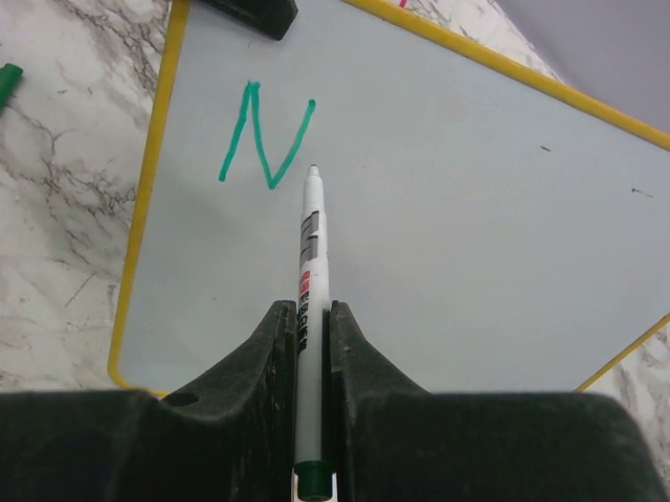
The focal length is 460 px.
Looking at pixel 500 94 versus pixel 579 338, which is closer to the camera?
pixel 500 94

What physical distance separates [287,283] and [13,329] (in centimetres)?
20.1

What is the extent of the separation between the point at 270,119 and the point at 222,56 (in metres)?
0.032

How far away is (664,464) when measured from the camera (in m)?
0.522

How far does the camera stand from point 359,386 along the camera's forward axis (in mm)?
79

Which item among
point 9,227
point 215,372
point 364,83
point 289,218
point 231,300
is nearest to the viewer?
point 215,372

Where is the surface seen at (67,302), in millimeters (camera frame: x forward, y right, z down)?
(323, -193, 37)

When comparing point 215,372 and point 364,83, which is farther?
point 364,83

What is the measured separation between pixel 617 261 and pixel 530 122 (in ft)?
0.398

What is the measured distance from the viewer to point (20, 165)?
0.329 m

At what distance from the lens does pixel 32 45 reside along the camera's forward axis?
0.351 meters

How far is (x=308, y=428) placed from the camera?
108 mm

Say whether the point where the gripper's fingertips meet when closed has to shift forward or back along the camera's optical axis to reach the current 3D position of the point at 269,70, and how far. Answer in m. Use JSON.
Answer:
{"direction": "forward", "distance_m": 0.039}

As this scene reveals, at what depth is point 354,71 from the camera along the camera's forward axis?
0.191 metres

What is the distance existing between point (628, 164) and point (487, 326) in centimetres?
12.9

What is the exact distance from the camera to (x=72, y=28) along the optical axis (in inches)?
14.38

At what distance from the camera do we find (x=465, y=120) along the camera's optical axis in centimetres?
20.9

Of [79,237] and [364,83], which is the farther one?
[79,237]

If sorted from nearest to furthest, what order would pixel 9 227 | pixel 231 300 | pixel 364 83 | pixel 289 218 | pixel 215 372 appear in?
pixel 215 372, pixel 364 83, pixel 289 218, pixel 231 300, pixel 9 227

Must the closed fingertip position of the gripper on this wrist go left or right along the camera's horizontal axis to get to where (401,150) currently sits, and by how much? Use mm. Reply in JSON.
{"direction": "right", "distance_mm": 38}

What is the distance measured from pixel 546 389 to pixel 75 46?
18.47 inches

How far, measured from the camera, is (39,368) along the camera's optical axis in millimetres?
307

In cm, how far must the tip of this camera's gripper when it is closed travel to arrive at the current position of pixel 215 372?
6.4

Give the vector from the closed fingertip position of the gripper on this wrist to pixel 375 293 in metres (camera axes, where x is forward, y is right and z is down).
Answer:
(0.126, 0.031, 0.006)

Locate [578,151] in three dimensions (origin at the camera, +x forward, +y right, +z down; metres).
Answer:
(0.224, 0.120, -0.049)

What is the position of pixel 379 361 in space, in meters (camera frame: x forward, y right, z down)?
(0.092, 0.009, 0.022)

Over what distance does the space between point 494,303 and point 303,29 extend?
200mm
